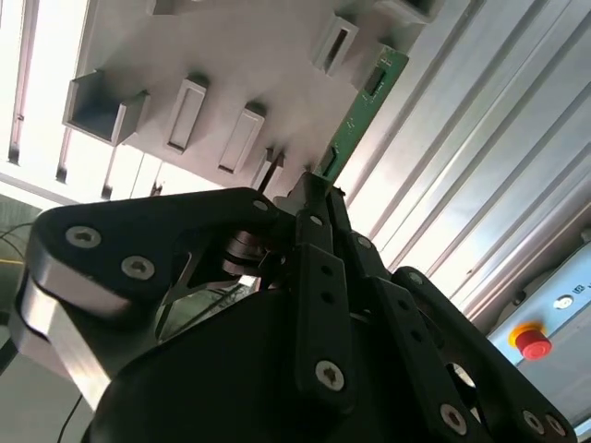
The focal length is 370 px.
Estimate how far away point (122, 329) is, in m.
0.072
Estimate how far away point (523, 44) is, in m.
0.268
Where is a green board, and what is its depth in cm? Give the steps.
Position in the image: (391, 64)
Endpoints: (326, 178), (396, 52)
Size in the image = √((396 - 326)² + (178 - 52)²) = 144 px
Physical size ≈ 6.1 cm
Distance from the camera = focal length × physical size / size in the image = 370 × 6.1 / 144 = 15.7 cm
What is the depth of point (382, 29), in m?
0.257
